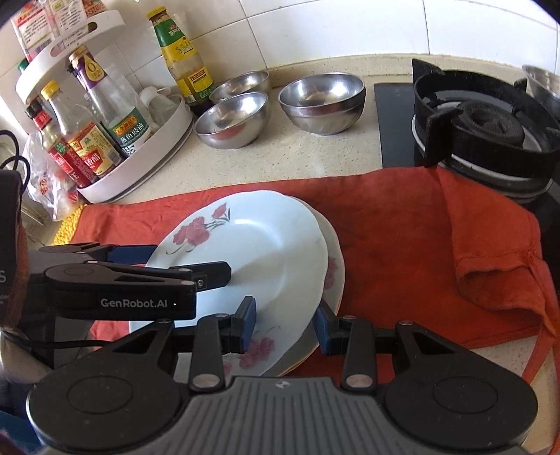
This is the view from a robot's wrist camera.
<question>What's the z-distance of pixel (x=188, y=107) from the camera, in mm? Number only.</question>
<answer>457</answer>
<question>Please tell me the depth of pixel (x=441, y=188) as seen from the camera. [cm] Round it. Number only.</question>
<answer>20</answer>
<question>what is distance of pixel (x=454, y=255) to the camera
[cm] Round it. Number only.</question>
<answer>15</answer>
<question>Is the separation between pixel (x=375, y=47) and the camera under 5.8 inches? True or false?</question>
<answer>false</answer>
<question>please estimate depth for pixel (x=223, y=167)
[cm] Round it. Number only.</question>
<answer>35</answer>
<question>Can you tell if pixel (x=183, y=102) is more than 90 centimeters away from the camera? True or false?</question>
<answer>false</answer>
